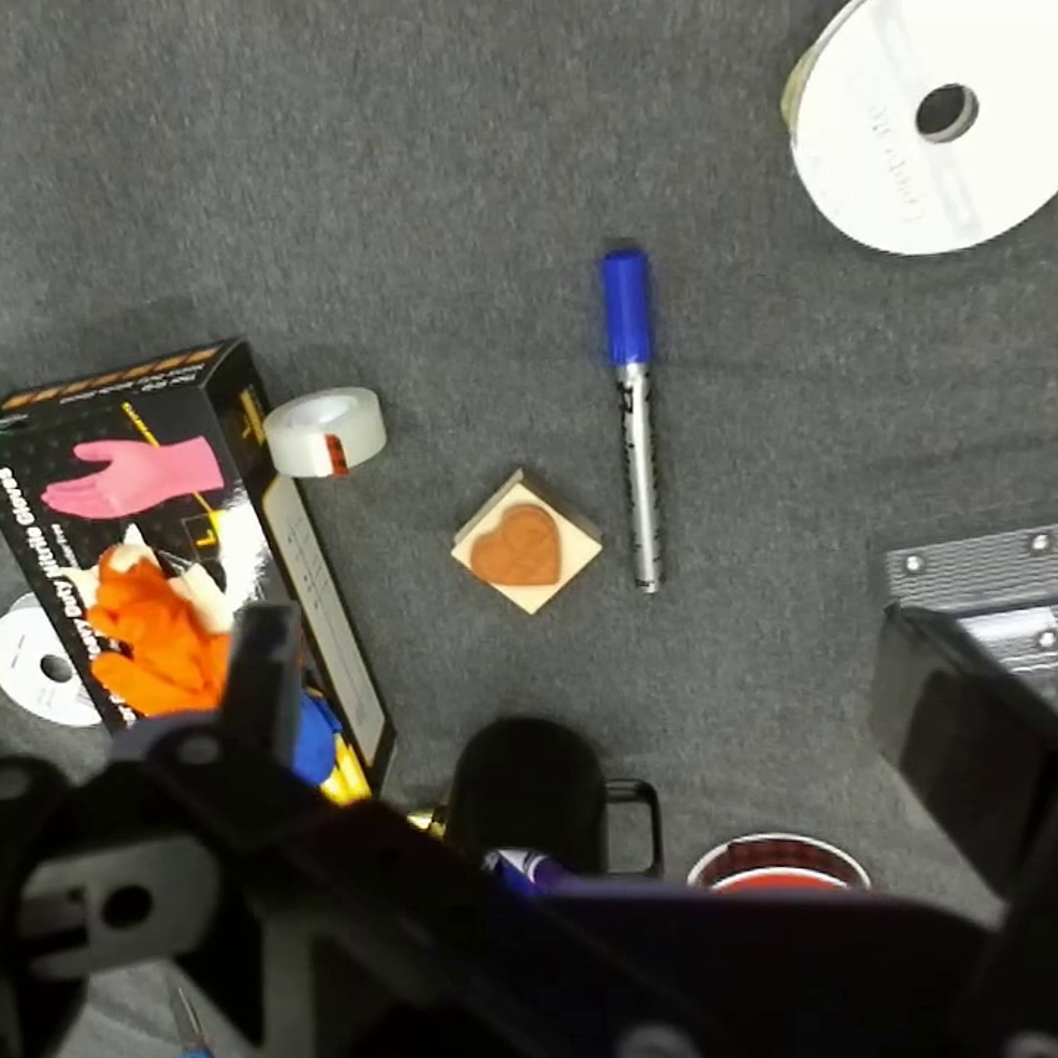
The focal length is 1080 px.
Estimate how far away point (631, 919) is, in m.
0.092
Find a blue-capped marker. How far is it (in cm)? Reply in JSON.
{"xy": [626, 266], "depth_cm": 43.9}
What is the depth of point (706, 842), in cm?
61.1
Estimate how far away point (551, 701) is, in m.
0.581
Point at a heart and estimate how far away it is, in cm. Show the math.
Position in the image: (516, 553)
Edge pixels: (473, 545), (559, 545)
Size in the image = 559 − 473 = 86 px
Real size ≈ 4.1 cm
Depth = focal length × real size ÷ size in the image = 1080 × 4.1 ÷ 86 = 51.5 cm
